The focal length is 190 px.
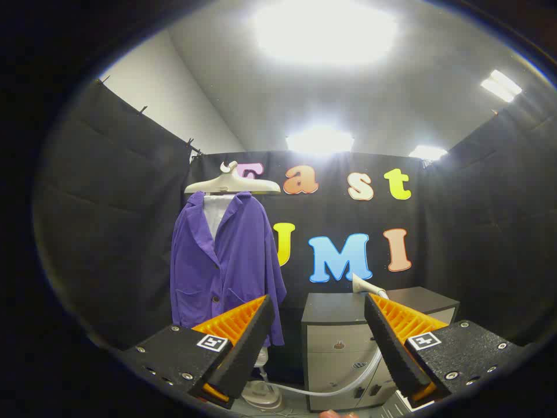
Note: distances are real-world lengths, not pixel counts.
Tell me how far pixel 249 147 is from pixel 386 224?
3277mm

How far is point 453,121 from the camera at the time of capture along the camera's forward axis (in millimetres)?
1762

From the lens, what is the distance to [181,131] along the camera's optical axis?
163.3 centimetres

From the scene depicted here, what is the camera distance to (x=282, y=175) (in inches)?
49.40

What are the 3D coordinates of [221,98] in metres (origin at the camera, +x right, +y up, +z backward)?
(-0.909, 1.768, -2.176)

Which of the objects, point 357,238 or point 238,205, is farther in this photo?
point 357,238

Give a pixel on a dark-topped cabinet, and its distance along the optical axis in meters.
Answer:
(336, 307), 0.527 meters

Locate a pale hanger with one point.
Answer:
(231, 184)

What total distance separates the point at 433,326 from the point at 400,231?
3.756 feet

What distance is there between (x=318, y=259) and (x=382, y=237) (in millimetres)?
414

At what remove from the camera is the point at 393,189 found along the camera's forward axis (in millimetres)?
1109

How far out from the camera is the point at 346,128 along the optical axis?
277.8 cm

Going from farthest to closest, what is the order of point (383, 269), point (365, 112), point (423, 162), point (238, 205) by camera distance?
point (365, 112), point (423, 162), point (383, 269), point (238, 205)

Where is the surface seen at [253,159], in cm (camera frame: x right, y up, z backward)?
(-18.6, 40.2, -131.3)

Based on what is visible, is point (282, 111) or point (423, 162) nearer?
point (423, 162)

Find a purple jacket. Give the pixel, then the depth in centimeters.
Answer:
[224, 264], 54.0 centimeters

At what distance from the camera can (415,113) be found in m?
1.974

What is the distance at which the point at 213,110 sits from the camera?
225.6 centimetres

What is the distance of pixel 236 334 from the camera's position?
8.8 cm

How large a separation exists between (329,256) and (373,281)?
1.012 ft
